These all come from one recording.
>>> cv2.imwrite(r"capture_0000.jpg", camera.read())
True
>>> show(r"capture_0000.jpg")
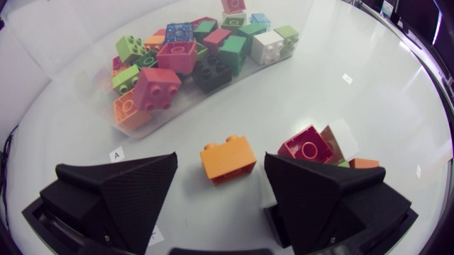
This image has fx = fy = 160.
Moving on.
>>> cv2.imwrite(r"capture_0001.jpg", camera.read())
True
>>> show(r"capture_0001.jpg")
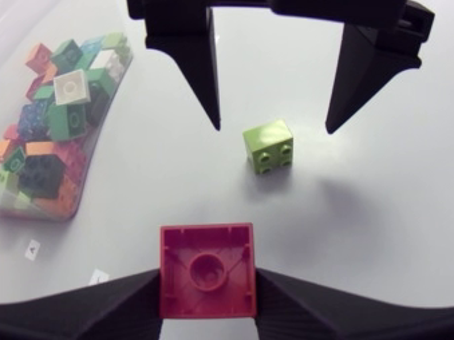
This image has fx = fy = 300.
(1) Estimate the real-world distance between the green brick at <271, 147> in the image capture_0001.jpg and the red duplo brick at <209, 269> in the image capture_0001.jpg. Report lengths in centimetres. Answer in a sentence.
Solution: They're about 12 cm apart.
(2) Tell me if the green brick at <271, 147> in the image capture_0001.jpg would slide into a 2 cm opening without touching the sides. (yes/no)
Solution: no
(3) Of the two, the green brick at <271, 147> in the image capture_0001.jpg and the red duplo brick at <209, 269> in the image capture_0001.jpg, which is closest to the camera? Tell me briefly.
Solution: The red duplo brick, by the look of it.
